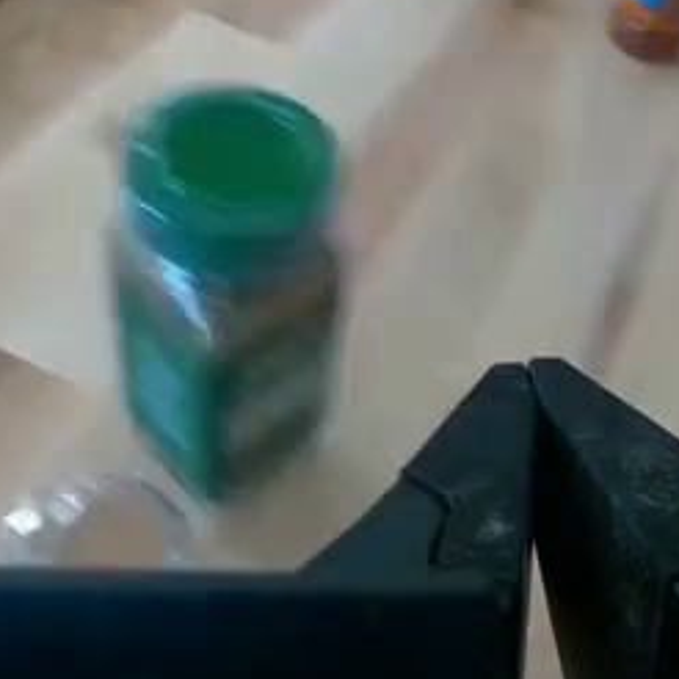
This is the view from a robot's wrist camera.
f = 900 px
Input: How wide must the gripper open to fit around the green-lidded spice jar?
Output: 0.048 metres
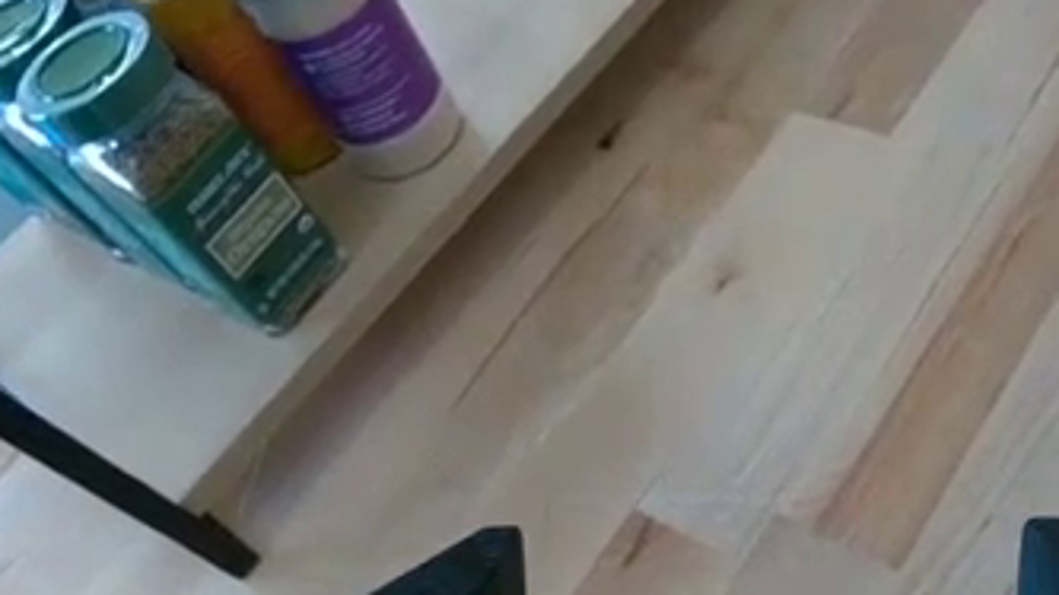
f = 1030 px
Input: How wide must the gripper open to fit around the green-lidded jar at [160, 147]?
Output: 0.041 metres
